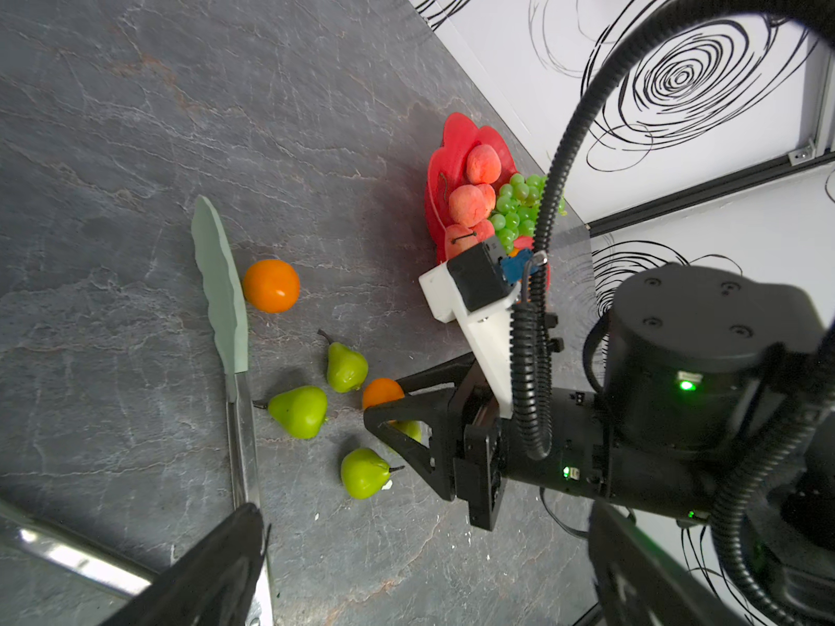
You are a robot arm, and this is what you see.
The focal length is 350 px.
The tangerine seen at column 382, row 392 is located 6.7 inches from the end effector's fingertips.
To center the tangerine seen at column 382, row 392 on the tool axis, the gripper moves 1.3 inches to the left and 3.1 inches down.
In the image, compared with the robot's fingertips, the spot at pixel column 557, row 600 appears lower.
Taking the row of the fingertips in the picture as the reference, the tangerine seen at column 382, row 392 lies above it.
